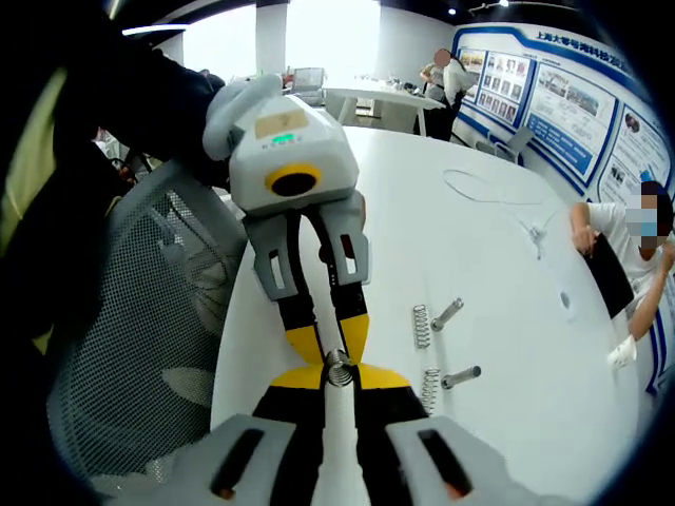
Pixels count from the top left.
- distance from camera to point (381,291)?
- In this image, the depth of point (381,291) is roughly 27.4 cm.
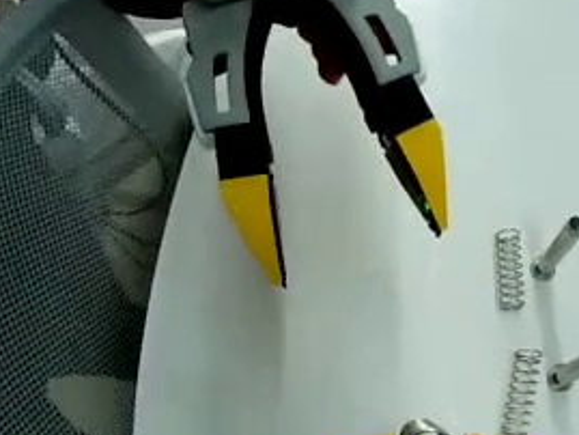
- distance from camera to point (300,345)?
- In this image, the depth of point (300,345) is roughly 25.7 cm.
